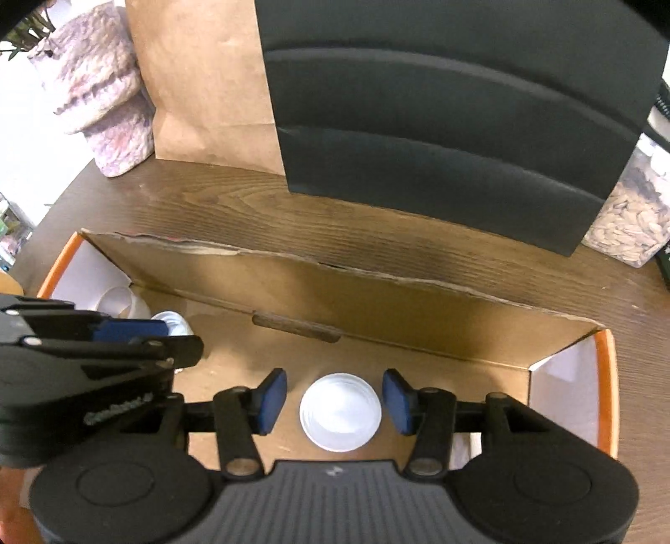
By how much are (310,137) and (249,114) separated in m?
0.069

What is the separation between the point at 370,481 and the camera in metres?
0.052

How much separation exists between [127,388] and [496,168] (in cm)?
23.4

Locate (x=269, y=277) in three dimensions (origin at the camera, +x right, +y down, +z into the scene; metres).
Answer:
(-0.034, -0.012, 0.155)

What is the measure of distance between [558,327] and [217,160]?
0.320 meters

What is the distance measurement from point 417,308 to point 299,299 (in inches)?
2.48

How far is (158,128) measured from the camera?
0.944ft

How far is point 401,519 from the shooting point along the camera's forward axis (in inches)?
1.65

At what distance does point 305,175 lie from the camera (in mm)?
242

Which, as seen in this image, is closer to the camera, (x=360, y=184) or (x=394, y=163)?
(x=394, y=163)

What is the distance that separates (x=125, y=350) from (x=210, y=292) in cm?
9.7

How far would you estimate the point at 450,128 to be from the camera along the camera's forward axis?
0.167 m

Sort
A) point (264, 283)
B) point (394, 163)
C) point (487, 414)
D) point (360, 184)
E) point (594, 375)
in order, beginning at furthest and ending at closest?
point (360, 184) > point (394, 163) > point (264, 283) > point (594, 375) > point (487, 414)

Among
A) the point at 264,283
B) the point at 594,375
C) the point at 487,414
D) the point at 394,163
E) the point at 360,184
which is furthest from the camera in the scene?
the point at 360,184

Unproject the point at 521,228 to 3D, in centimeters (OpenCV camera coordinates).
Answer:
(14.6, -5.8, 21.0)

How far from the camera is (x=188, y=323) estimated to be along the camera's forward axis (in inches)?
7.91

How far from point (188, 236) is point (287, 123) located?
12.6cm

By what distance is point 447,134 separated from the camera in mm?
172

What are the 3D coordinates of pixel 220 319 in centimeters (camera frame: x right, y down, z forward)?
(-7.8, 1.2, 20.0)

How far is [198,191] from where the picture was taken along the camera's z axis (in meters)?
0.273

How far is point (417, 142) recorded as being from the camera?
0.185 meters

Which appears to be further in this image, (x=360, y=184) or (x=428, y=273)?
(x=360, y=184)
